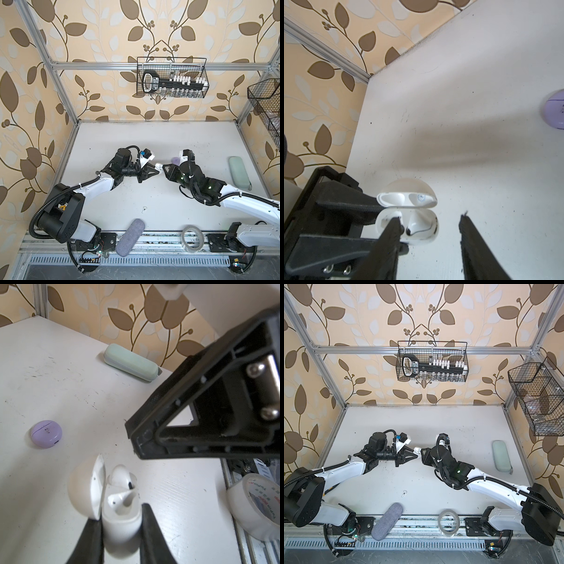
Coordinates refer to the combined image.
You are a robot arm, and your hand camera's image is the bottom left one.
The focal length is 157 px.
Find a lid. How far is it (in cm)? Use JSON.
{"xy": [86, 489], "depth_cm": 8.0}
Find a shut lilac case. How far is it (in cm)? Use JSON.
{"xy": [46, 434], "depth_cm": 26.9}
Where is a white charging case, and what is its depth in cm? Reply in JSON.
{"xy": [122, 522], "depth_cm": 7.2}
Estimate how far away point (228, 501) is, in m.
0.298
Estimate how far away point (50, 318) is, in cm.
68.1
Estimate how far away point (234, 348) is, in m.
0.070
